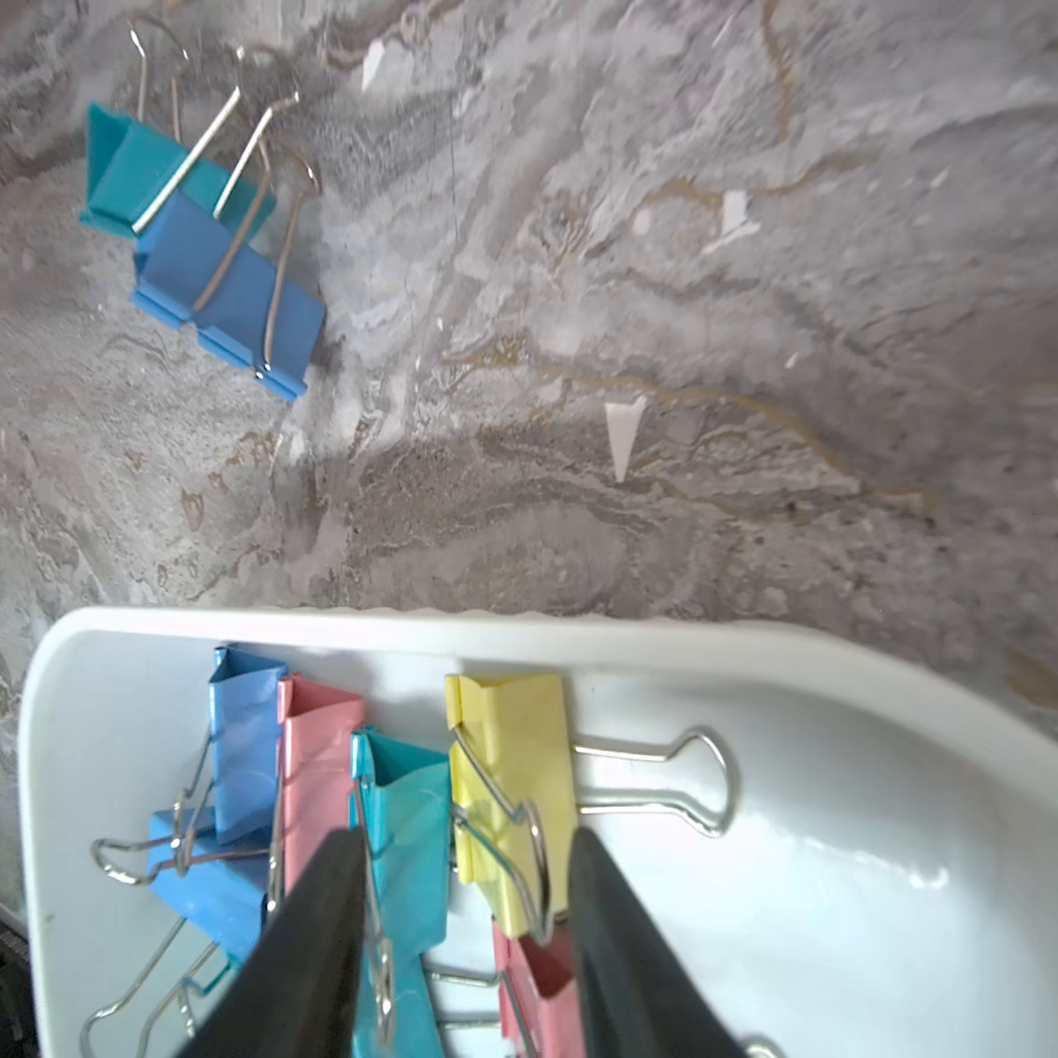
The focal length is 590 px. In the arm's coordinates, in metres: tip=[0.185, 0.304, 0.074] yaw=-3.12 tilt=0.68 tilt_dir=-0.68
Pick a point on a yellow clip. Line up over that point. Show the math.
Yellow clip: at (509, 711)
Spot straight below the gripper: (604, 728)
Offset right in the image ≈ -0.016 m
Offset up in the image ≈ 0.007 m
Image right, in the arm's axes = (cos(yaw), sin(yaw)) = (cos(-3.12), sin(-3.12)) = (-1.000, -0.022)
Image up, in the arm's axes = (-sin(yaw), cos(yaw)) = (0.022, -1.000)
Move = offset right × image right + offset up × image up = -0.016 × (-1.000, -0.022) + 0.007 × (0.022, -1.000) = (0.016, -0.007) m
Target = tip + move = (0.185, 0.304) + (0.016, -0.007) = (0.201, 0.297) m
Length of the move = √(0.016² + (-0.007)²) = 0.017 m
Lined up before the move (within 0.02 m)? 0.017 < 0.02, so yes
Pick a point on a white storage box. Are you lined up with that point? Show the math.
White storage box: at (937, 897)
Spot straight below the gripper: (604, 728)
Offset right in the image ≈ 0.068 m
Offset up in the image ≈ -0.018 m
Image right, in the arm's axes = (cos(yaw), sin(yaw)) = (cos(-3.12), sin(-3.12)) = (-1.000, -0.022)
Image up, in the arm's axes = (-sin(yaw), cos(yaw)) = (0.022, -1.000)
Move = offset right × image right + offset up × image up = 0.068 × (-1.000, -0.022) + (-0.018) × (0.022, -1.000) = (-0.068, 0.017) m
Target = tip + move = (0.185, 0.304) + (-0.068, 0.017) = (0.117, 0.321) m
Length of the move = √((-0.068)² + 0.017²) = 0.070 m
Lined up (within 0.02 m)? 0.070 ≥ 0.02, so no
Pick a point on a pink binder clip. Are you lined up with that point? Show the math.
Pink binder clip: at (320, 714)
Spot straight below the gripper: (604, 728)
Offset right in the image ≈ -0.075 m
Offset up in the image ≈ -0.003 m
Image right, in the arm's axes = (cos(yaw), sin(yaw)) = (cos(-3.12), sin(-3.12)) = (-1.000, -0.022)
Image up, in the arm's axes = (-sin(yaw), cos(yaw)) = (0.022, -1.000)
Move = offset right × image right + offset up × image up = -0.075 × (-1.000, -0.022) + (-0.003) × (0.022, -1.000) = (0.075, 0.005) m
Target = tip + move = (0.185, 0.304) + (0.075, 0.005) = (0.260, 0.309) m
Length of the move = √(0.075² + 0.005²) = 0.075 m
Lined up (within 0.02 m)? 0.075 ≥ 0.02, so no
